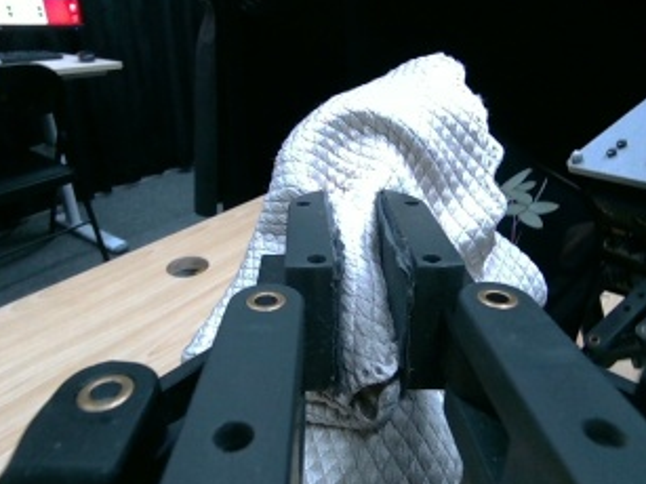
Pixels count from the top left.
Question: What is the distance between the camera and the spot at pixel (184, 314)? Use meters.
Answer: about 0.459 m

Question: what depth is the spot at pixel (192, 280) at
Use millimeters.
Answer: about 515 mm

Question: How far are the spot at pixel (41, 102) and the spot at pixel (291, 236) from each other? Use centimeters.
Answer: about 165.4 cm

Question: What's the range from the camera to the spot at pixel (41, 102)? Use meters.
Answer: about 1.421 m

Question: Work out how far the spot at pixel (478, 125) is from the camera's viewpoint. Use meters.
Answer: about 0.124 m

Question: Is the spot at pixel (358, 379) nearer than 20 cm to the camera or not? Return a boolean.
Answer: true

